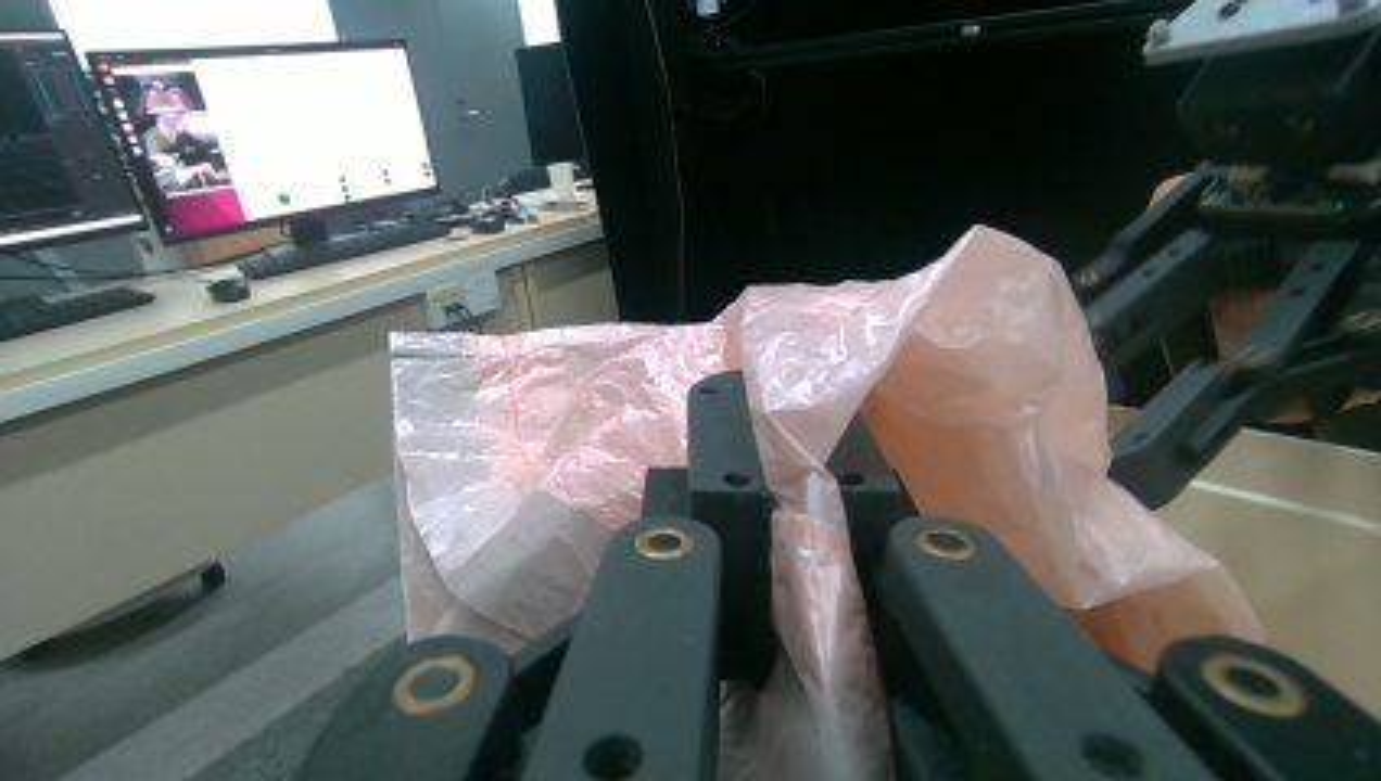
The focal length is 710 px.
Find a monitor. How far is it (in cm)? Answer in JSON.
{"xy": [271, 135], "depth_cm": 149.3}
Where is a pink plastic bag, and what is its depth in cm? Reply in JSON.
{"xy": [539, 414], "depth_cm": 15.6}
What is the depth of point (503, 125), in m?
4.508
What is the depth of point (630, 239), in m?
1.524
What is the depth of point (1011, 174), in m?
1.162
